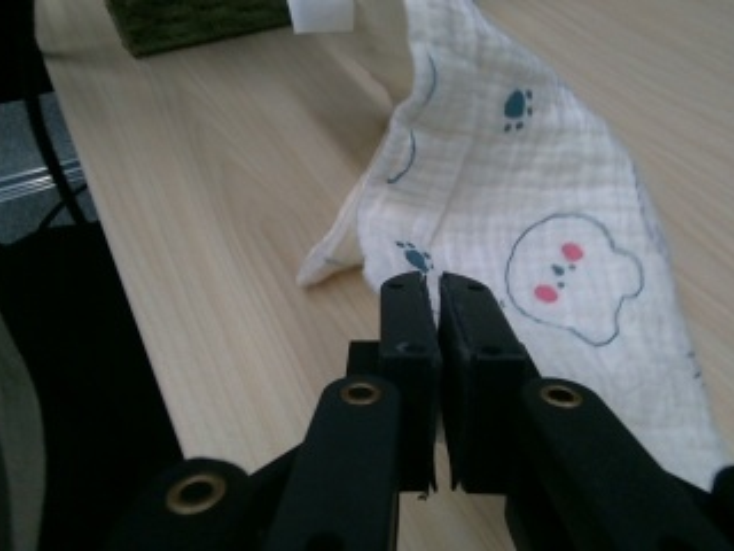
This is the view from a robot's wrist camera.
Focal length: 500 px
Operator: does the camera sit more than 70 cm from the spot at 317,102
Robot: No
